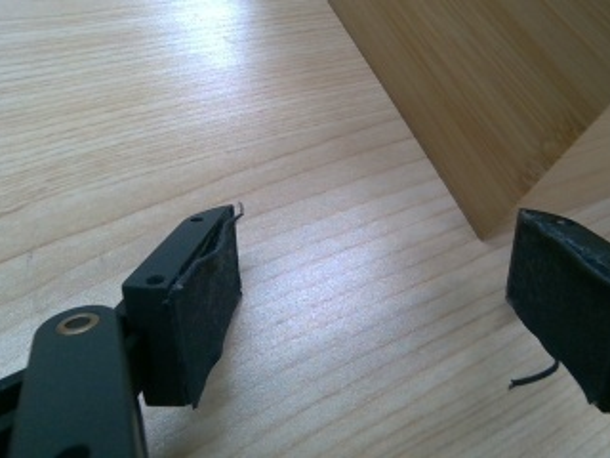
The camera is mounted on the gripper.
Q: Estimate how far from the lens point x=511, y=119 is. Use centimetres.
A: 9.8 centimetres
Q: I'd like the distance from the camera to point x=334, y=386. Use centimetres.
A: 9.7 centimetres
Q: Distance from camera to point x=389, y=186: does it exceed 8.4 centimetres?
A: Yep
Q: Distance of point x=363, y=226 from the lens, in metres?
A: 0.120 metres
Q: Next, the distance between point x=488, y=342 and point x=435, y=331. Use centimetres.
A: 1.4 centimetres
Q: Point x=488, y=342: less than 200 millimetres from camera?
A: Yep
